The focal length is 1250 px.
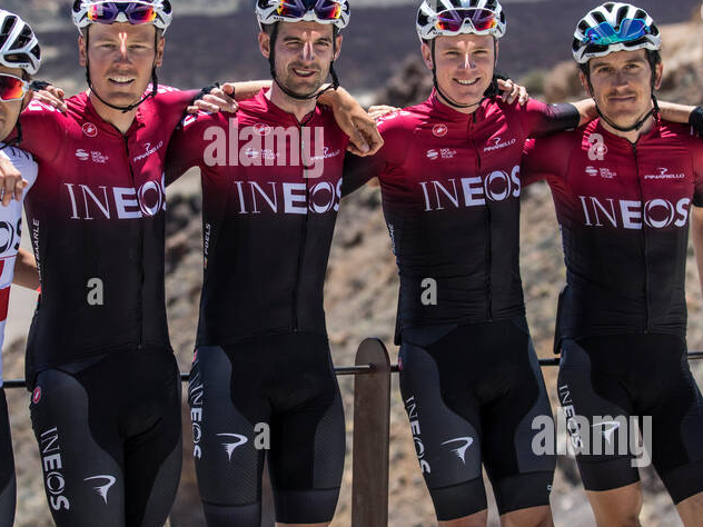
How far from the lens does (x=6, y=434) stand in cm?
485

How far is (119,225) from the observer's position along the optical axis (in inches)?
204

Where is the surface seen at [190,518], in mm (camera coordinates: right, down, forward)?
(-2792, 4419, 21781)

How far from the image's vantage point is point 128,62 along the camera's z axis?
5.23m

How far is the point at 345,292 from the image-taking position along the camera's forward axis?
2662cm

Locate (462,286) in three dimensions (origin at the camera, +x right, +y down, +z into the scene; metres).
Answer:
(0.50, 0.10, 5.73)

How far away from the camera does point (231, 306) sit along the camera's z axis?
5.42 m

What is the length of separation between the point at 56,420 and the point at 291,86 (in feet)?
5.86

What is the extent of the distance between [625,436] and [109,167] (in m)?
2.58

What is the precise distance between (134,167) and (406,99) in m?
25.6

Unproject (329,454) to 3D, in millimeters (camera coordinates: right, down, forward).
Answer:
(-95, 808, 5363)

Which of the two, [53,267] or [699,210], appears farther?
[699,210]

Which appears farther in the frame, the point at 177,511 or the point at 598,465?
the point at 177,511

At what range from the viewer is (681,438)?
575 cm

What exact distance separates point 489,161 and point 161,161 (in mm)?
1518

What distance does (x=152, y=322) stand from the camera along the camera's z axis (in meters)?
5.27

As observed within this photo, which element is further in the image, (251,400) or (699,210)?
(699,210)

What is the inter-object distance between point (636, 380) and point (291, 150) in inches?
74.5

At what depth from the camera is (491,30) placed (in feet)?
19.2

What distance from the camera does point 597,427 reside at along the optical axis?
571 centimetres

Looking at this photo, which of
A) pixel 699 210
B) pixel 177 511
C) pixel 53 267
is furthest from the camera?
pixel 177 511

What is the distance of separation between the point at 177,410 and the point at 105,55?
1.54 metres

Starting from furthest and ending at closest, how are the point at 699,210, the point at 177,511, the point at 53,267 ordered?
1. the point at 177,511
2. the point at 699,210
3. the point at 53,267
